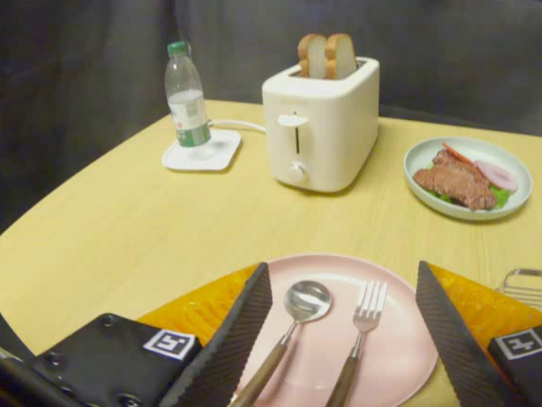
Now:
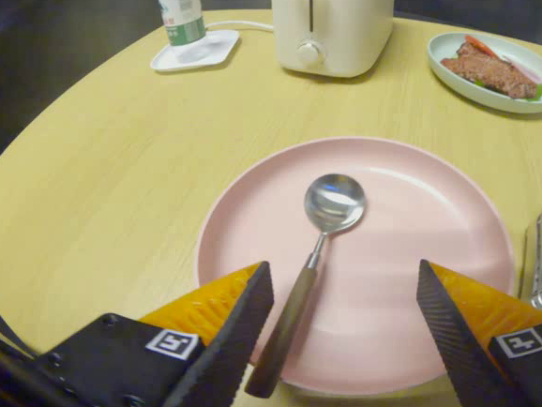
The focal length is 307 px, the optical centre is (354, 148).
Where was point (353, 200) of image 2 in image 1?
[322, 300]
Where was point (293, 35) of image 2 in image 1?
[283, 156]
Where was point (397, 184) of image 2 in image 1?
[358, 290]
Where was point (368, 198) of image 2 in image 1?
[334, 299]
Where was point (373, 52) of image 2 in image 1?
[354, 167]
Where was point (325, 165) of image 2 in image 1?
[303, 273]
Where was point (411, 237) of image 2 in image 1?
[368, 325]
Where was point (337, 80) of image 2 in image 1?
[321, 194]
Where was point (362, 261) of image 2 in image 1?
[327, 341]
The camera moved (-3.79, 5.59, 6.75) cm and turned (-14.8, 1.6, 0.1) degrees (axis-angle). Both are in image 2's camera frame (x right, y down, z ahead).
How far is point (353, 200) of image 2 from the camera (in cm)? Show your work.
Same point in image 1: (322, 300)
Lens distortion: too large to triangulate
Estimated depth ≈ 22.9 cm
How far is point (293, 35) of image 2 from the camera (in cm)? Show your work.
Same point in image 1: (283, 156)
Lens distortion: too large to triangulate
Estimated depth ≈ 34.1 cm
